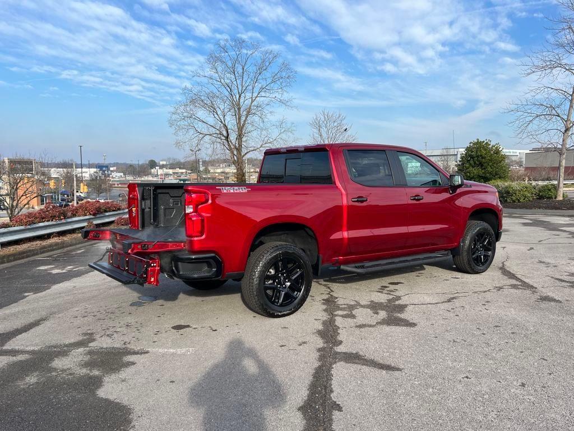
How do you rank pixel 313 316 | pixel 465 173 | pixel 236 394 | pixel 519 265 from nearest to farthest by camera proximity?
pixel 236 394 < pixel 313 316 < pixel 519 265 < pixel 465 173

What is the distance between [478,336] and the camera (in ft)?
13.7

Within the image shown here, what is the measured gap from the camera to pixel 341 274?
6.89 metres

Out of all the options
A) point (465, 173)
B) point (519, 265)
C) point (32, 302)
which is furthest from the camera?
point (465, 173)

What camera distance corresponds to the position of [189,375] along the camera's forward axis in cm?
347

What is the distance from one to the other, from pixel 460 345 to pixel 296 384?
1.66 metres

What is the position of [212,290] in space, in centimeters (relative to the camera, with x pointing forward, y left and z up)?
(617, 107, -107)

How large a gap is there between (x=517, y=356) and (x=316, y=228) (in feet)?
7.75

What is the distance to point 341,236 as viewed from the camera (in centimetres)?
527

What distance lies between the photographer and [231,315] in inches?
195

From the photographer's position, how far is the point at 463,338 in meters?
4.12

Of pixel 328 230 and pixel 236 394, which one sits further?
pixel 328 230

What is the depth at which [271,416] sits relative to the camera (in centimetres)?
285

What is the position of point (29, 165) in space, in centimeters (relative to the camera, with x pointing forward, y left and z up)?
(2117, 1266, 244)

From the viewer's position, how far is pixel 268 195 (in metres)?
4.65

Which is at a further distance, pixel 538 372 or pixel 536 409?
pixel 538 372

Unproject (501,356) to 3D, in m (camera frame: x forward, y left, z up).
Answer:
(3.71, -1.85, -1.21)

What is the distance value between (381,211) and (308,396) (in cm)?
300

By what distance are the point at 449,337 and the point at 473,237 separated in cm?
285

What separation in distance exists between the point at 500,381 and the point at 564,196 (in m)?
20.7

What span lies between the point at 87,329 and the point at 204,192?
1.98 m

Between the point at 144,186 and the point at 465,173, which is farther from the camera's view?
the point at 465,173

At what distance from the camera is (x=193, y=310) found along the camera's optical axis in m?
5.22
